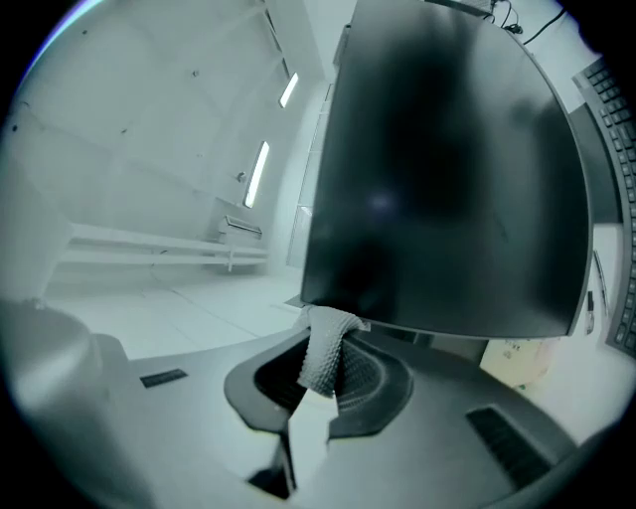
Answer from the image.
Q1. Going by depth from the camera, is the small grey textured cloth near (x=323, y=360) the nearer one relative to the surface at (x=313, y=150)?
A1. Yep

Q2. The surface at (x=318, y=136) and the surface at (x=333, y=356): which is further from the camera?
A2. The surface at (x=318, y=136) is deeper.

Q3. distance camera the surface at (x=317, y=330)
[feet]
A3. 0.3 feet.

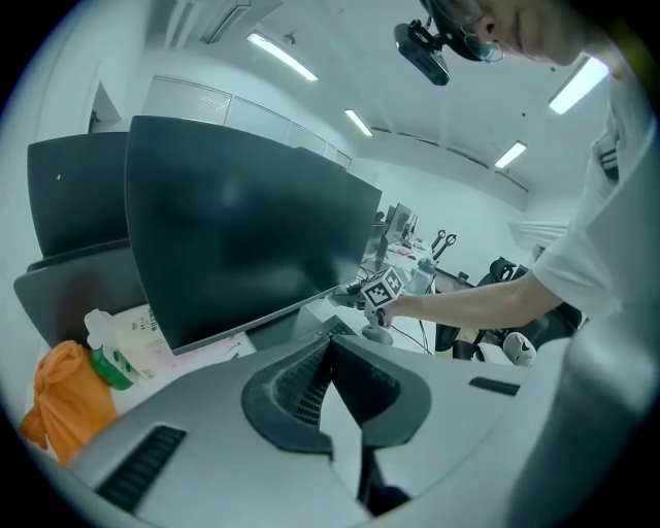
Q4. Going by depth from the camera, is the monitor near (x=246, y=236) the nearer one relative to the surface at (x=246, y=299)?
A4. Yep

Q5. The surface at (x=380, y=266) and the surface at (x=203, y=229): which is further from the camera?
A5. The surface at (x=380, y=266) is deeper.

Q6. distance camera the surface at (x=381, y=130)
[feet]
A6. 12.6 feet.

